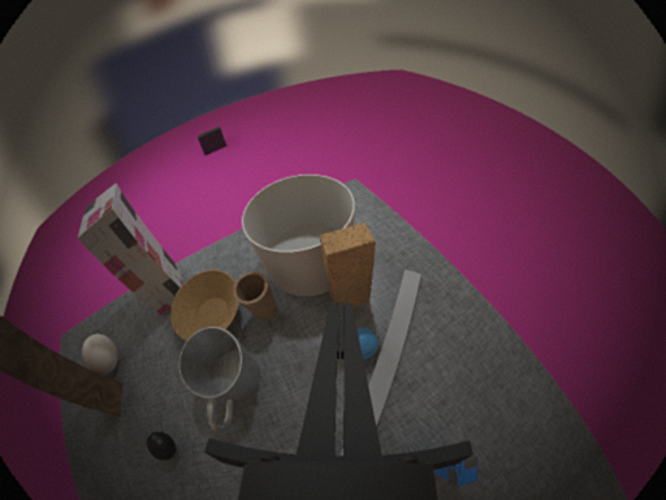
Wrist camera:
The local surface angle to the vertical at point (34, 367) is 0°.
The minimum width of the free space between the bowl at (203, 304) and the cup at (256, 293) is 10 millimetres.
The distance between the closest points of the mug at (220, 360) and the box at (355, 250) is 123 millimetres.
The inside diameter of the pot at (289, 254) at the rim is 147 millimetres.
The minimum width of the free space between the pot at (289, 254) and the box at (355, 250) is 5 millimetres.
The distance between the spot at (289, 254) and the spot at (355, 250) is 77 millimetres.
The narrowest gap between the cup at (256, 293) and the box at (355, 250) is 73 millimetres.
